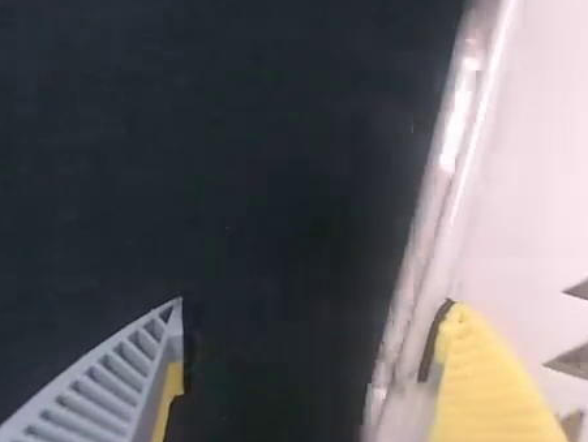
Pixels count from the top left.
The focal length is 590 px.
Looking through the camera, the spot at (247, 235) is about 6 inches away.
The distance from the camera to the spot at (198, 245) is 6 inches.
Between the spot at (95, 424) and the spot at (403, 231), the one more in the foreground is the spot at (95, 424).
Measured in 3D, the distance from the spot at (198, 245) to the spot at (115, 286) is 1 inch.
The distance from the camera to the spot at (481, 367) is 4 inches.
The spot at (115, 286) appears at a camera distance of 6 inches.
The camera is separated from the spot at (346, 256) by 7 inches.
